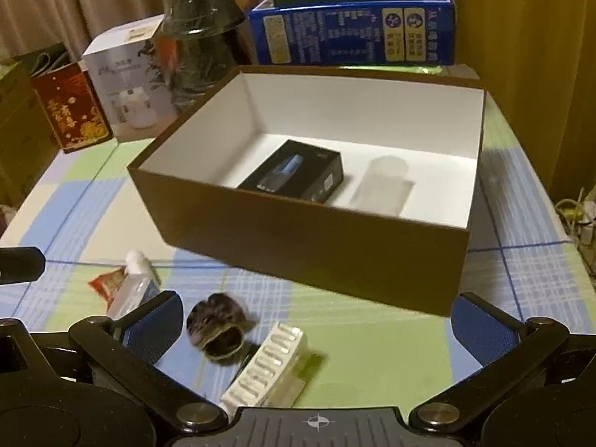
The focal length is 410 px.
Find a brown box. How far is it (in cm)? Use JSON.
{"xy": [319, 251], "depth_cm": 35.7}
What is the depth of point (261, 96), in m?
0.579
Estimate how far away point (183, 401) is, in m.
0.060
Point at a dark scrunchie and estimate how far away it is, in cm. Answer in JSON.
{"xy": [217, 322], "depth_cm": 33.6}
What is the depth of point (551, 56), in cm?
70.7
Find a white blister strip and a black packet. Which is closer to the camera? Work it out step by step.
White blister strip: at (264, 366), depth ≈ 30.0 cm
Black packet: at (297, 172), depth ≈ 47.0 cm
Depths: 30.0 < 47.0
Closer: white blister strip
